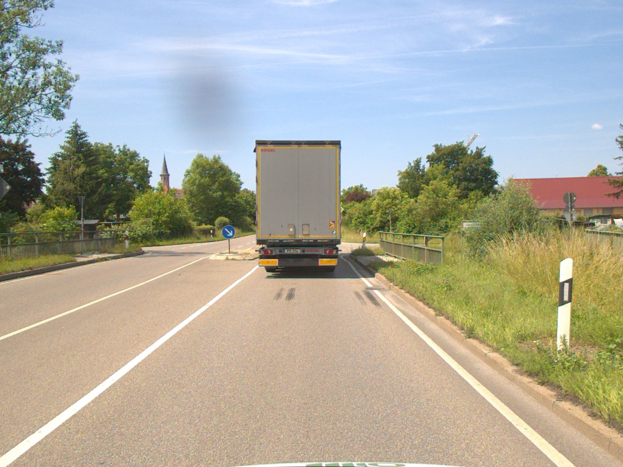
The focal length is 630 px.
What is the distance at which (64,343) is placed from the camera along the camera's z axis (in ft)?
27.6

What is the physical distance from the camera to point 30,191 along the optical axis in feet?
249

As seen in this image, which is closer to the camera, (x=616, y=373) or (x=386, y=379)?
(x=616, y=373)

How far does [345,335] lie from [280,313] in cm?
239

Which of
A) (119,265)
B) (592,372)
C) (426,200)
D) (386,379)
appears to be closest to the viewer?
(592,372)

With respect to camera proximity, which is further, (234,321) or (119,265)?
(119,265)

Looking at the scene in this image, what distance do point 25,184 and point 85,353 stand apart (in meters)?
76.8

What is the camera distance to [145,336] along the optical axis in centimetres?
879

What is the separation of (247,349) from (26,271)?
1375 centimetres

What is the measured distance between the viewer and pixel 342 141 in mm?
18429

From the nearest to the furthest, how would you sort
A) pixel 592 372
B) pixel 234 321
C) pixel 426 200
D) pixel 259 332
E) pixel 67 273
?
pixel 592 372
pixel 259 332
pixel 234 321
pixel 67 273
pixel 426 200

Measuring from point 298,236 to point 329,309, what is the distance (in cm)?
674

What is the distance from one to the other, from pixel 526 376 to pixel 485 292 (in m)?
5.27

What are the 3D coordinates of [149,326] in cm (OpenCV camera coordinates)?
(-250, 137, 975)

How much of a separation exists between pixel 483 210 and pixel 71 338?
22.3 meters

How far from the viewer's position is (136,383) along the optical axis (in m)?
6.25

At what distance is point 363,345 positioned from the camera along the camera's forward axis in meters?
8.35

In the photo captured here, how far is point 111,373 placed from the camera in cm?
664

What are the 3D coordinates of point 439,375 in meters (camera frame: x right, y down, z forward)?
(1.35, 1.43, 6.59)

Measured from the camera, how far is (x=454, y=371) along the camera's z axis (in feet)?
22.2

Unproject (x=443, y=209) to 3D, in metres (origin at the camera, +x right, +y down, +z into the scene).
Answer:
(11.79, -2.08, 55.83)

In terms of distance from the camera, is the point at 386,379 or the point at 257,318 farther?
the point at 257,318

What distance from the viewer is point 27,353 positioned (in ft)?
25.3
